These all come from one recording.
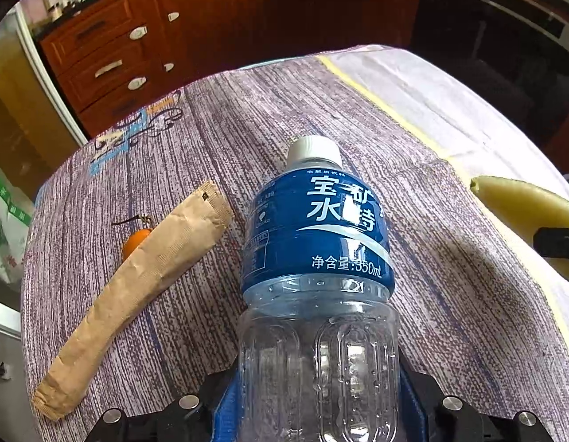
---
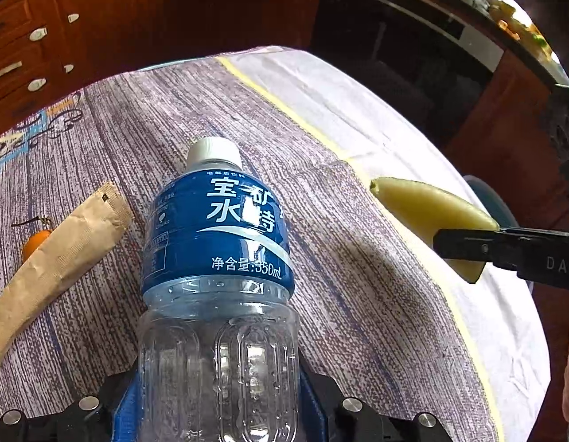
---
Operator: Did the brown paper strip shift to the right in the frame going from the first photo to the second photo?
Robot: no
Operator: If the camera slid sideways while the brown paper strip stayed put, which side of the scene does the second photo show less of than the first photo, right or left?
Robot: left
